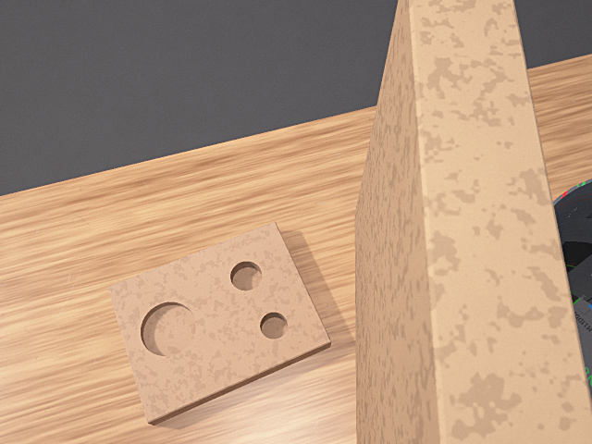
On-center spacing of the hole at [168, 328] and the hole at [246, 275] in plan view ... 4 cm
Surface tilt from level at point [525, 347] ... 0°
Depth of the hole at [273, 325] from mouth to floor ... 1 cm
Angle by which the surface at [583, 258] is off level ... 82°
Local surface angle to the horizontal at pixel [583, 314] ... 0°
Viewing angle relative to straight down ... 26°
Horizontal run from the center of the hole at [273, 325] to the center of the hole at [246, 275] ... 3 cm
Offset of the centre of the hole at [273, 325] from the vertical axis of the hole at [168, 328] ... 5 cm
